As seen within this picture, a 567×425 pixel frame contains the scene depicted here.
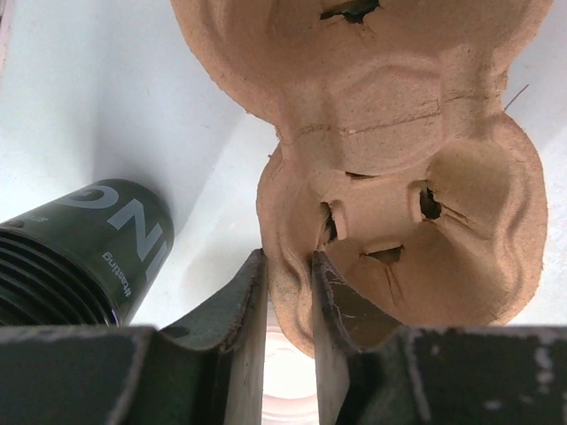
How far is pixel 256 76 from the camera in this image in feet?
0.39

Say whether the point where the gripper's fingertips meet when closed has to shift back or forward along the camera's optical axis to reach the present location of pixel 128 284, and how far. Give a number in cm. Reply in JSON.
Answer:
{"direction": "forward", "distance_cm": 3.8}

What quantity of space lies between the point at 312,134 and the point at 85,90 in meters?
0.17

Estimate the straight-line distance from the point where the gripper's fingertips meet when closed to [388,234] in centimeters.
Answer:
5.7

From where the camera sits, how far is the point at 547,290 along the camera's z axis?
22.8 centimetres

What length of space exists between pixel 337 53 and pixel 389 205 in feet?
0.25

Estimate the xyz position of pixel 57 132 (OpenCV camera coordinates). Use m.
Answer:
(-0.141, -0.050, 0.240)

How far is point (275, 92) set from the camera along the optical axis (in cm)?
11.9

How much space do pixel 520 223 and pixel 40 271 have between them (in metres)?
0.18

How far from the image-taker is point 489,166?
12.7 centimetres

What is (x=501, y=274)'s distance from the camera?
135 millimetres

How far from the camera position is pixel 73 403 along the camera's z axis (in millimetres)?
30

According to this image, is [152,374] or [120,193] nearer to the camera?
[152,374]

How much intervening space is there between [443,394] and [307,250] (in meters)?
0.12

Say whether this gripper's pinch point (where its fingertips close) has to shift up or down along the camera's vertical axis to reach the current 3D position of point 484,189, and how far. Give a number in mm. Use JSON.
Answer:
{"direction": "up", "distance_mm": 26}

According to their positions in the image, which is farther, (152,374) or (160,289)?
(160,289)

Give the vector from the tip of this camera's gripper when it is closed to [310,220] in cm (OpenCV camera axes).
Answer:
(0.8, -1.5, 0.1)

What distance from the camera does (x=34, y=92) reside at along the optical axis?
0.756ft

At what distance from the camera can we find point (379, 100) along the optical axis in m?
0.12

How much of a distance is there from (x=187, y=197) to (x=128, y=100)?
0.216 feet

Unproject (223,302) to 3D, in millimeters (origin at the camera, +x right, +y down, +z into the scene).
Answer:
(-14, 22, 92)

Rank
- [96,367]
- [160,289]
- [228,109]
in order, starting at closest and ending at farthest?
[96,367], [228,109], [160,289]

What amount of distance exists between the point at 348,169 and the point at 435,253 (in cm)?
7.1

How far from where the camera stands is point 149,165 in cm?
23.9

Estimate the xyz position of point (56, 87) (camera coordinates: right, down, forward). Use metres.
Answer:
(-0.133, -0.074, 0.226)

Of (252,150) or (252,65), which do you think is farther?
(252,150)

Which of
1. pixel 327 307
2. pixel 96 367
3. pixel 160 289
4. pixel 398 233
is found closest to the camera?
pixel 96 367
